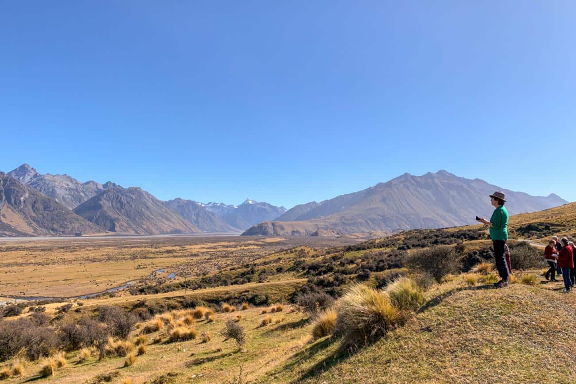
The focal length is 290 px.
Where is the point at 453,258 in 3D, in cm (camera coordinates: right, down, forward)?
(1149, 462, 1997)

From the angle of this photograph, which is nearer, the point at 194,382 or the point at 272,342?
the point at 194,382

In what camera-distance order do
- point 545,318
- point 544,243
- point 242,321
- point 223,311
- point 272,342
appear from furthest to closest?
point 544,243 → point 223,311 → point 242,321 → point 272,342 → point 545,318

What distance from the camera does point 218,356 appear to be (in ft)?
37.7

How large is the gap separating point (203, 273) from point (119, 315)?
122 feet

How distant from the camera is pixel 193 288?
113 feet

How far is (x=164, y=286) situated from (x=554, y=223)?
56.6m

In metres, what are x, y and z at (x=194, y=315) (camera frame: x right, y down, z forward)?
(-6.84, 8.99, 20.98)

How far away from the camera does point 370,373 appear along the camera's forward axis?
5.50 m

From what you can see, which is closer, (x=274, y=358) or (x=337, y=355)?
(x=337, y=355)

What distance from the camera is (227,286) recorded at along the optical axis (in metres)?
33.6

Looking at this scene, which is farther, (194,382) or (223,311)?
(223,311)

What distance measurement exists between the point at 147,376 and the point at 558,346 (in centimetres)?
1144

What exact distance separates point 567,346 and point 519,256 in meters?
16.1

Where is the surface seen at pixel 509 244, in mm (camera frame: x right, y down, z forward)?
(20655, 4870, 26781)

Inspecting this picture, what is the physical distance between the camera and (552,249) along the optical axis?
1155 cm

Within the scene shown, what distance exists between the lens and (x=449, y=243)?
38781 millimetres

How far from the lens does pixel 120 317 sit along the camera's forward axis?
16.9m

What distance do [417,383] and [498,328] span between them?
8.18 feet

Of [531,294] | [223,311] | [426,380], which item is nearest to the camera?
[426,380]

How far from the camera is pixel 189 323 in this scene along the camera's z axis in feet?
61.3

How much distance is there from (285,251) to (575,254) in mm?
56676

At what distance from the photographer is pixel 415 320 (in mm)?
6926
